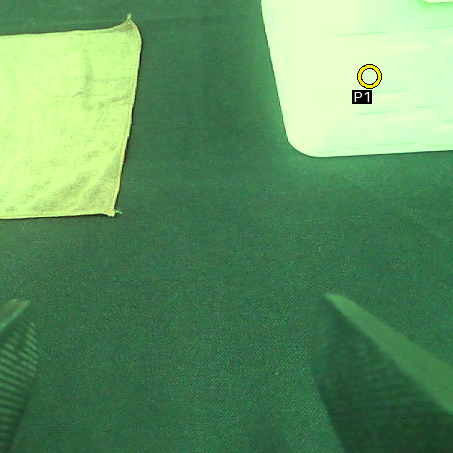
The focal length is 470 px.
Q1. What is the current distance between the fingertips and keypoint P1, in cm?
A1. 33 centimeters

